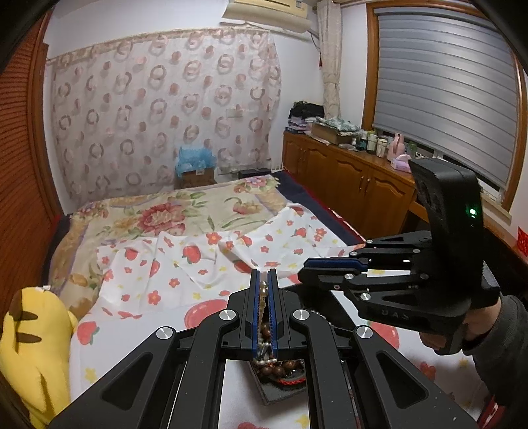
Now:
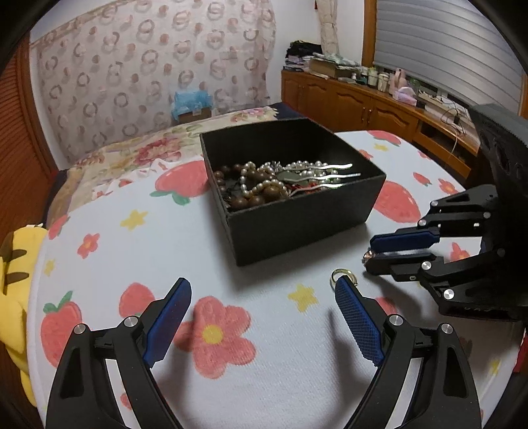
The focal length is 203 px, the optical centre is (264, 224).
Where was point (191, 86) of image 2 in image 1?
[196, 143]
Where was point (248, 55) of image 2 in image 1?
[253, 115]
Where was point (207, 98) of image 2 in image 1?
[211, 158]
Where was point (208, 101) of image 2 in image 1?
[212, 161]
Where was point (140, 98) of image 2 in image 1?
[145, 149]
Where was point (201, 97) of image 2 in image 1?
[205, 155]
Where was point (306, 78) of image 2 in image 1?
[308, 142]
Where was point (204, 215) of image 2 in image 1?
[234, 364]
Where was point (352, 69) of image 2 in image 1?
[353, 134]
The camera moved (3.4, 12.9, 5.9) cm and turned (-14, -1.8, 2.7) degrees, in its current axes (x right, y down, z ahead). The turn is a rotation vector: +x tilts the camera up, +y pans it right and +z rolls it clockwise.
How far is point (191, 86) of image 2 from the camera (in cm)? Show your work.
Same point in image 1: (196, 143)
Lens distortion: too large to triangulate
Depth ≈ 148.9 cm
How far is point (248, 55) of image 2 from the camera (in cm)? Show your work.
Same point in image 1: (253, 115)
Lens distortion: too large to triangulate
Depth ≈ 144.1 cm
